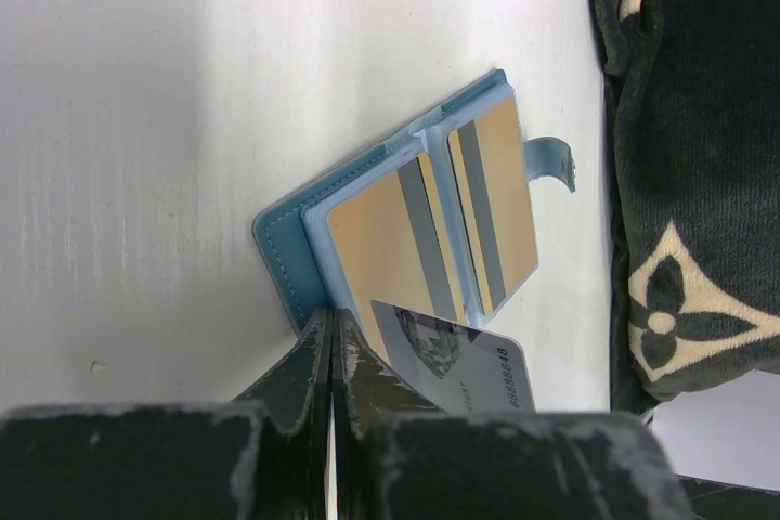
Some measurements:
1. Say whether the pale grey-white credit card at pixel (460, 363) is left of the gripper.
No.
